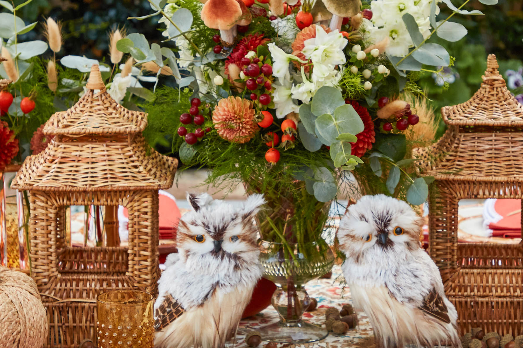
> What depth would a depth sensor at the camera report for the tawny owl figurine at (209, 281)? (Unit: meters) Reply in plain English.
Looks like 1.51 m.
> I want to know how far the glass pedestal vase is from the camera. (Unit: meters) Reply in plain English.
Approximately 1.69 m.
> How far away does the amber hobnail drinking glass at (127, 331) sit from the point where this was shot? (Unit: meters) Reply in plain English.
It's roughly 1.43 m from the lens.
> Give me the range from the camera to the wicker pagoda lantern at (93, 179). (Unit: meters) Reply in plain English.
Estimated at 1.62 m.
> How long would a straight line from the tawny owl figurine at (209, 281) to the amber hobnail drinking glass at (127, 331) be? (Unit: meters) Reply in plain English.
Best guess: 0.14 m.
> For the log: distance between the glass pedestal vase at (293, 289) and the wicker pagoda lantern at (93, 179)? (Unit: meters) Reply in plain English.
I get 0.34 m.
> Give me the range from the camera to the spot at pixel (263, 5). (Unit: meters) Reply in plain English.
Looks like 1.55 m.
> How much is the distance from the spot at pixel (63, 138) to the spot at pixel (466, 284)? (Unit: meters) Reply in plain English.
Estimated: 0.64 m.
